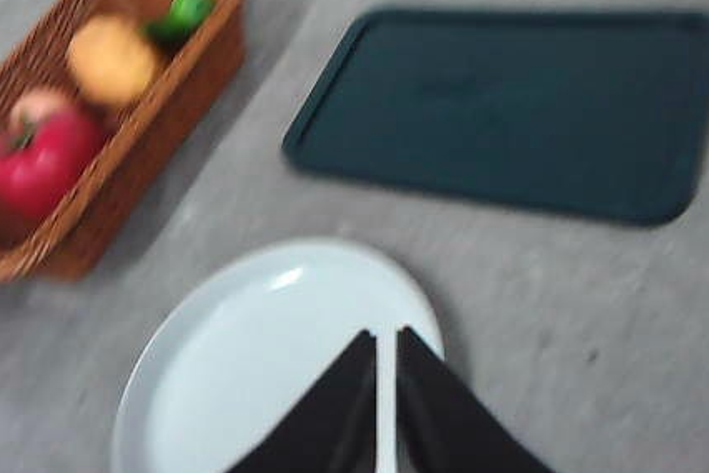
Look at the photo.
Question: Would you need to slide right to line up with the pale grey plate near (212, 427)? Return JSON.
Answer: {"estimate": false}

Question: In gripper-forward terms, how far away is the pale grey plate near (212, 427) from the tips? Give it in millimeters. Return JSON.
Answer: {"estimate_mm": 226}

